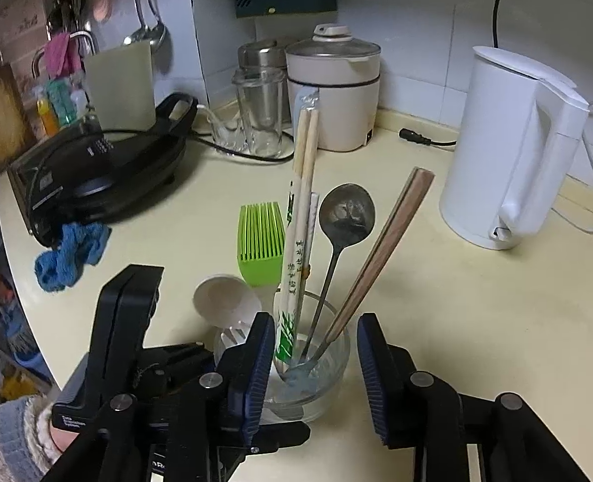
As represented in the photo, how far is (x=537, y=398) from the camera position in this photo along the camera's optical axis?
20.6cm

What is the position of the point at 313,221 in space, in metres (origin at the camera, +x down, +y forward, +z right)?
(-0.011, 0.165, 0.009)

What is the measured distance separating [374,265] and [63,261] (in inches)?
16.51

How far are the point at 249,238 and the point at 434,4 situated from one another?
52.8cm

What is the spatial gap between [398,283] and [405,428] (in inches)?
11.00

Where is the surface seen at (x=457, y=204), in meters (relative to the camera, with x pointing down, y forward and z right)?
(-0.049, 0.363, 0.212)

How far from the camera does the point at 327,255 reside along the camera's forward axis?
37.0cm

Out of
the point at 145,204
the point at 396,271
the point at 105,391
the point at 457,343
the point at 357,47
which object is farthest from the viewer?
the point at 145,204

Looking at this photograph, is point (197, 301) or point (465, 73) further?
point (465, 73)

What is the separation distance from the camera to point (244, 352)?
95 millimetres

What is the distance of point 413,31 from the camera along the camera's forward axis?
1.428ft

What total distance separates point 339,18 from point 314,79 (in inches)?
8.05

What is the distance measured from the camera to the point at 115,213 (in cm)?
42.8

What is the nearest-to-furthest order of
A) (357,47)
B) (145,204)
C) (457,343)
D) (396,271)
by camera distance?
(457,343) < (396,271) < (357,47) < (145,204)

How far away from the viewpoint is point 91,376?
0.13 m

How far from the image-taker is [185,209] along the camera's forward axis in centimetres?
45.1

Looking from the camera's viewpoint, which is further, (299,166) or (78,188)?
(78,188)

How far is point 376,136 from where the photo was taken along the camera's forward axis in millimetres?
577

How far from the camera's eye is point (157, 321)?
0.31 m

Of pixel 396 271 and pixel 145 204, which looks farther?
pixel 145 204

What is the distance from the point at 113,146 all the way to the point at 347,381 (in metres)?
0.49

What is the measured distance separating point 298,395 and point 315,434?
0.07 meters

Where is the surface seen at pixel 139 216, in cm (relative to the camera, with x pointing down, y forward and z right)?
(-4.0, 44.7, -25.3)
